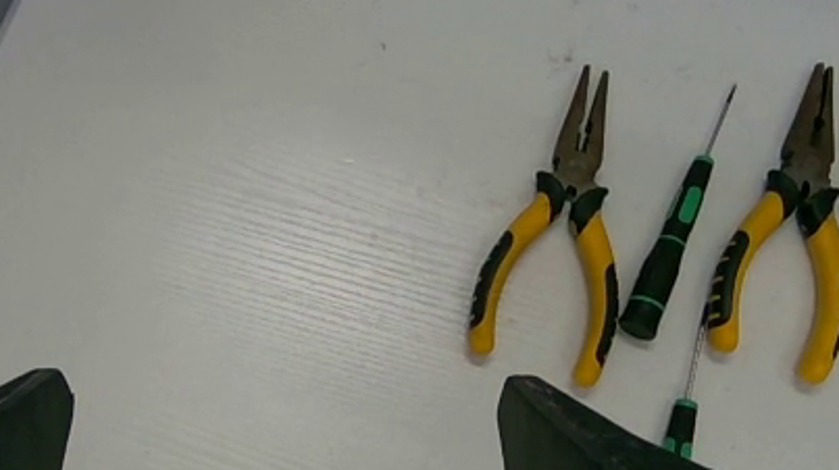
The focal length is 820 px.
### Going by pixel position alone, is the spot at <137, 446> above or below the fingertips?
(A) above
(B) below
B

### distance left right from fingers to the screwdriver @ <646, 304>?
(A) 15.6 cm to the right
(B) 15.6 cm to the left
A

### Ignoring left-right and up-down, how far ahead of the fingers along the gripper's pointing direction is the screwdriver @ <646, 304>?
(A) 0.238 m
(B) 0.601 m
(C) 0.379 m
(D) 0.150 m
D

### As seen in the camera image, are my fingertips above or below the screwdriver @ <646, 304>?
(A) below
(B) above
A

